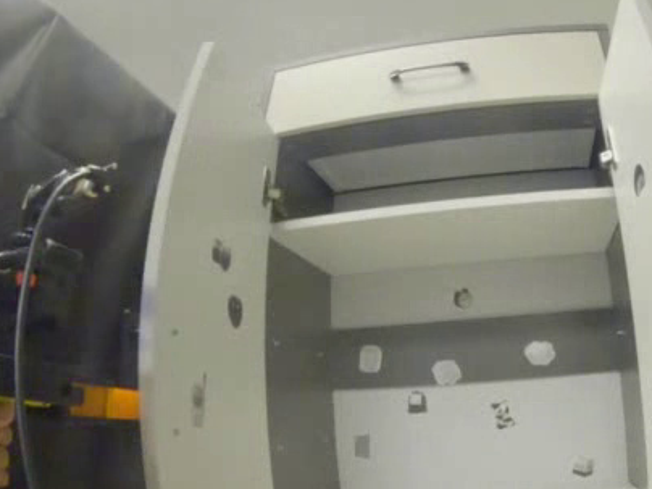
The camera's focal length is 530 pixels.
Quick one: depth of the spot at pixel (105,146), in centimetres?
123.3
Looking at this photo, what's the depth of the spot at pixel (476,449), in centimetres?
74.8
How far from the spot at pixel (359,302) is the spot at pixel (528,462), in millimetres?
422
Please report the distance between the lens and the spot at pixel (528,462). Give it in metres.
0.712
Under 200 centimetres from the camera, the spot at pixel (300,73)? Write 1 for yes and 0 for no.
1
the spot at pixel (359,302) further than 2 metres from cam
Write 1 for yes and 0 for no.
0
